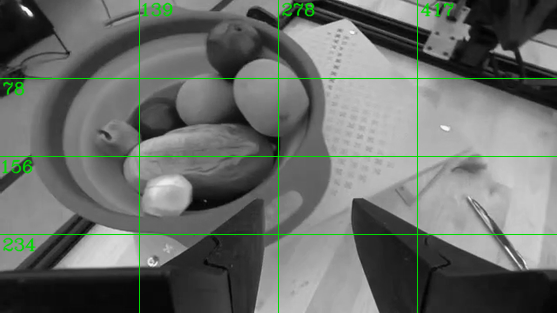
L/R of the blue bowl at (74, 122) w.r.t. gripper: left
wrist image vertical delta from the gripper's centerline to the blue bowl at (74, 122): 1.0 cm up
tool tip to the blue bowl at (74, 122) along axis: 11.1 cm
